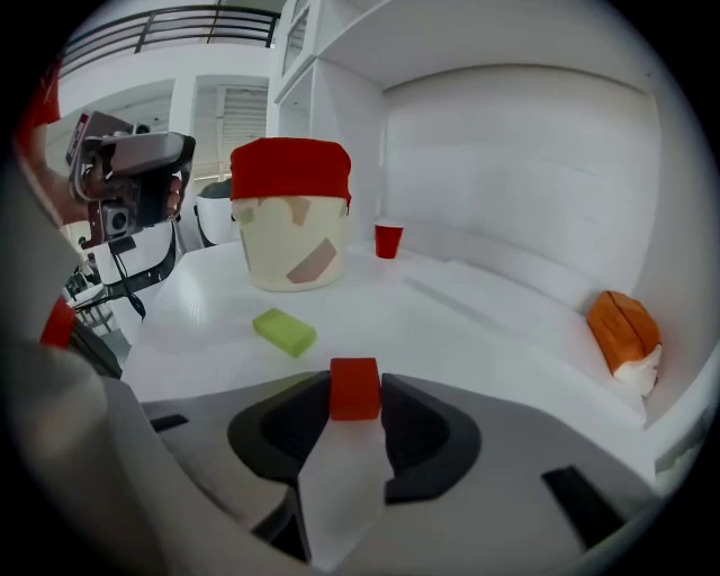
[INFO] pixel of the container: (290, 169)
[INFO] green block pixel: (282, 331)
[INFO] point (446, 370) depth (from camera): 13 cm
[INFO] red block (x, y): (353, 388)
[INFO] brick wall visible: no
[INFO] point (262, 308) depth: 19 cm
